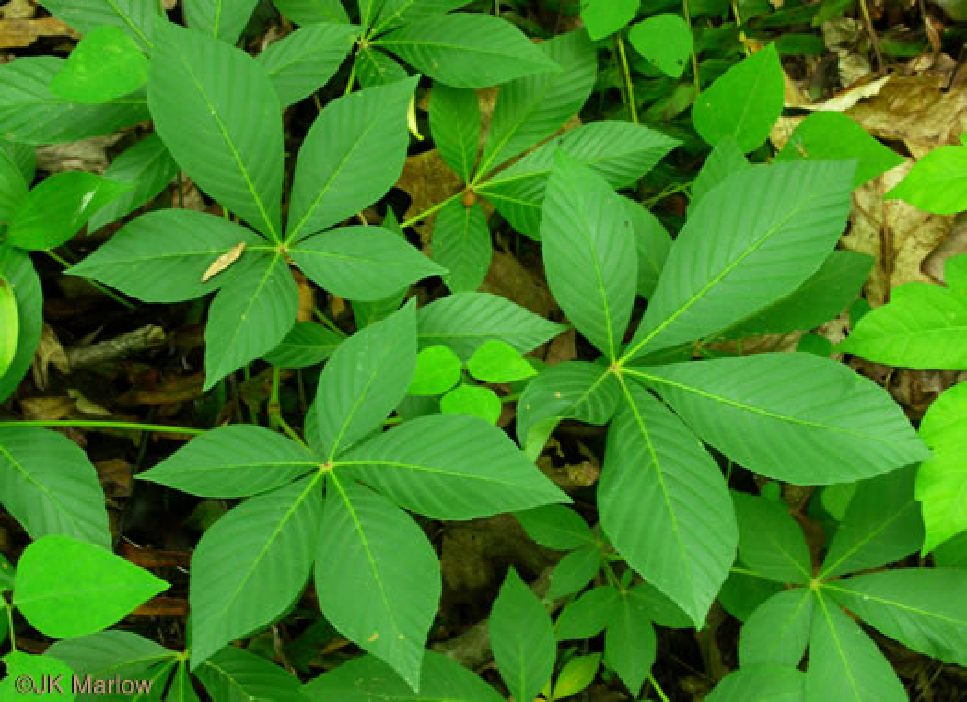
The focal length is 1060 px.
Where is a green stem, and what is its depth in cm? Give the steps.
Pixel: (93, 282)
Edge pixels: (45, 251), (133, 308)
Size in pixels = √((133 − 45)² + (308 − 251)²) = 105 px
True size ≈ 5.1 cm
Depth = focal length × true size ÷ size in pixels = 1060 × 5.1 ÷ 105 = 51.5 cm
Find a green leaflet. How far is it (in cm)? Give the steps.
Pixel: (789, 417)
Edge pixels: (630, 373), (925, 450)
Size in pixels = √((925 − 630)² + (450 − 373)²) = 305 px
True size ≈ 11.1 cm
Depth = focal length × true size ÷ size in pixels = 1060 × 11.1 ÷ 305 = 38.6 cm
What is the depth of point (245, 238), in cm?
42.4
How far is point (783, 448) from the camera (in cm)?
38.4
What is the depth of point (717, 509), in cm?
38.3
